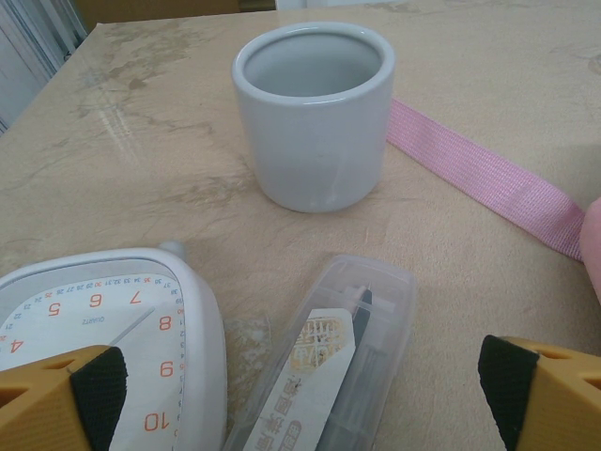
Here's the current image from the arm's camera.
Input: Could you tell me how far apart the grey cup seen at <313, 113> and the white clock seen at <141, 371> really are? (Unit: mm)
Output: Approximately 117 millimetres
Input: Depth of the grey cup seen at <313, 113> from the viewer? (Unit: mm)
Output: Approximately 151 millimetres
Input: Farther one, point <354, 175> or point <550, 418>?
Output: Point <354, 175>
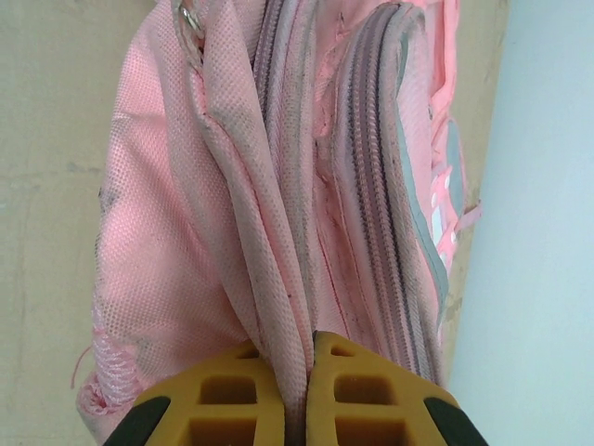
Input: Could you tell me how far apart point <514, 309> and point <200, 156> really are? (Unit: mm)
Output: Approximately 626 millimetres
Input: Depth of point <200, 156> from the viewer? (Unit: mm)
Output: Approximately 81 millimetres
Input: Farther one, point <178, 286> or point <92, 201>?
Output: Point <92, 201>
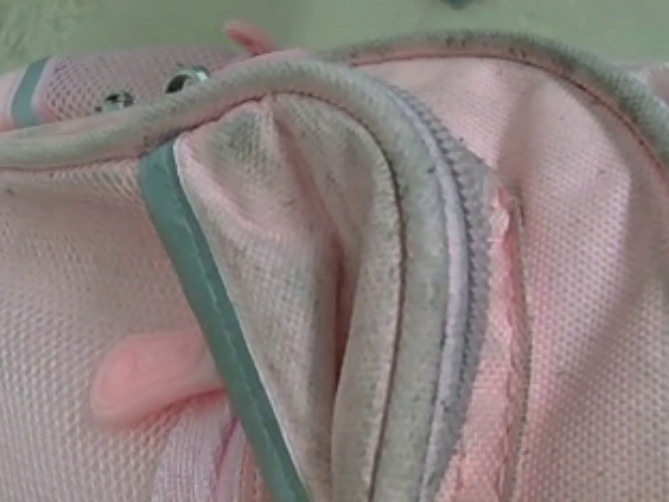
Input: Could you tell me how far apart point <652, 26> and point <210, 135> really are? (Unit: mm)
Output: Approximately 323 millimetres
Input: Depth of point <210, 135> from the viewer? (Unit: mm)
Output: Approximately 118 millimetres
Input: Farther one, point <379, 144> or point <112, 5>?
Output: Point <112, 5>
